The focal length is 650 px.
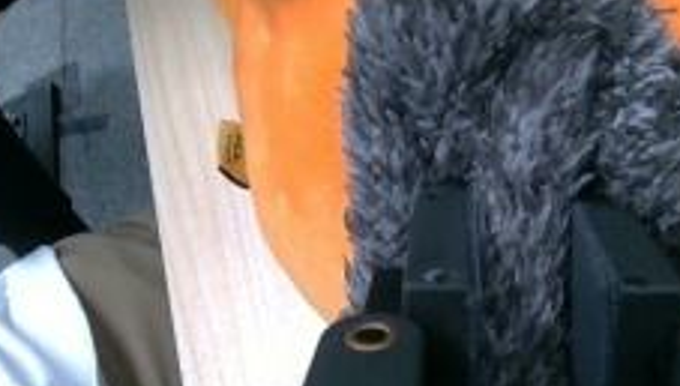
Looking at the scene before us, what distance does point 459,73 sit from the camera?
0.087 meters

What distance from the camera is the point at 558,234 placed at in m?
0.083

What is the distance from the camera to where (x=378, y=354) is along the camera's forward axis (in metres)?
0.064

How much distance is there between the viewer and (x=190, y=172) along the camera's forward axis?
0.245 metres

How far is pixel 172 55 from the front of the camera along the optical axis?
0.941ft

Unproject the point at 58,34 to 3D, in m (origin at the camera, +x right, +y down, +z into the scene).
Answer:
(-0.633, -0.365, 1.609)

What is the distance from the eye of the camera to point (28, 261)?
366 mm

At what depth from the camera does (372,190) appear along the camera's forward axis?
9.5 cm

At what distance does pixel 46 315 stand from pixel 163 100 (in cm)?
13.0

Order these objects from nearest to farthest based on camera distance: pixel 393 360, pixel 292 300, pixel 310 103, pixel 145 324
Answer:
pixel 393 360 → pixel 310 103 → pixel 292 300 → pixel 145 324

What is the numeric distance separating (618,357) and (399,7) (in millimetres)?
53

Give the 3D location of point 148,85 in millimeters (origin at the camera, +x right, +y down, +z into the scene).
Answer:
(-76, -44, 281)

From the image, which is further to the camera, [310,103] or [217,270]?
[217,270]

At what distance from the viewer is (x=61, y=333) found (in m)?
0.323

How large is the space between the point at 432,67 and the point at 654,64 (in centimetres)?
3.0

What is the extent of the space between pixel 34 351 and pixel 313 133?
0.812ft

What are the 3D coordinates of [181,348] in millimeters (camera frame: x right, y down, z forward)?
(-46, 47, 207)

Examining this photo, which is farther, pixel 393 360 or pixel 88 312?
pixel 88 312

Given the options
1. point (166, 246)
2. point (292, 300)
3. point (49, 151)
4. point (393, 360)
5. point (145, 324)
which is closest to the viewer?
point (393, 360)

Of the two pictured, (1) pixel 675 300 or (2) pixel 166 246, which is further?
(2) pixel 166 246

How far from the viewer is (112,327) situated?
1.067 feet

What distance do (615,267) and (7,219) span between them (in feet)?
1.662

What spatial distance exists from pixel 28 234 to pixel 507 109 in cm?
49.8
